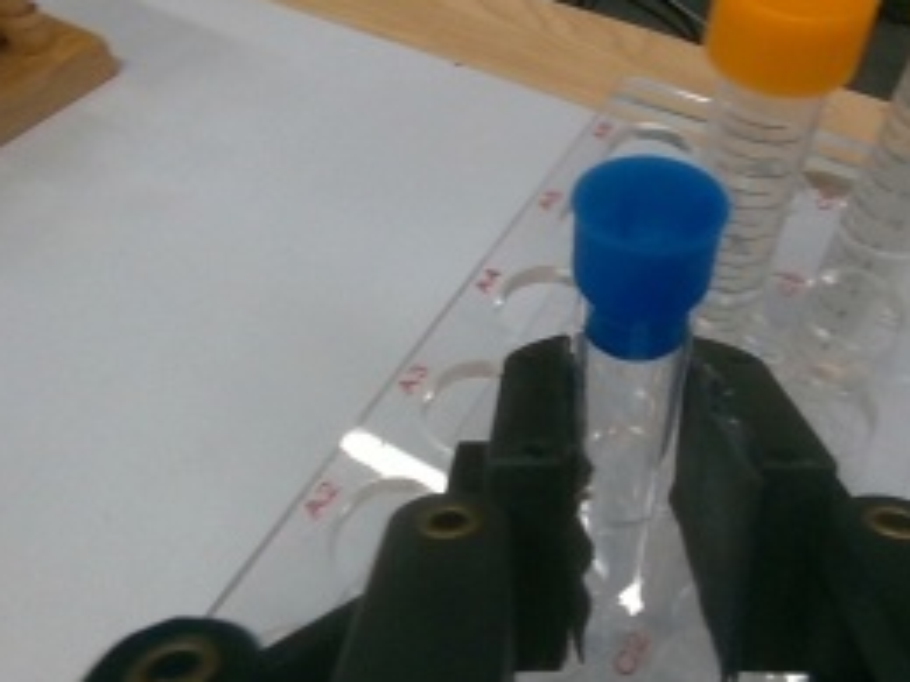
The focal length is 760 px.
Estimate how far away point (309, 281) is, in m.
0.230
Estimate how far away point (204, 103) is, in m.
0.286
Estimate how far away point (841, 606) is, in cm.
6.6
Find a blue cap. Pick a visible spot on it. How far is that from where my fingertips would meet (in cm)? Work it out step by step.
Where the fingertips would meet: pixel (611, 407), depth ~ 11.2 cm
Blue cap: pixel (649, 197), depth ~ 6.7 cm
Forward = object depth - fingertip depth = 6.7 - 11.2 = -4.5 cm
Right of the fingertips ~ 0.0 cm
Down from the fingertips ~ -2.1 cm
Total distance = sqrt(forward**2 + right**2 + down**2) = sqrt((-4.5)**2 + 0.0**2 + (-2.1)**2) = 5.0 cm
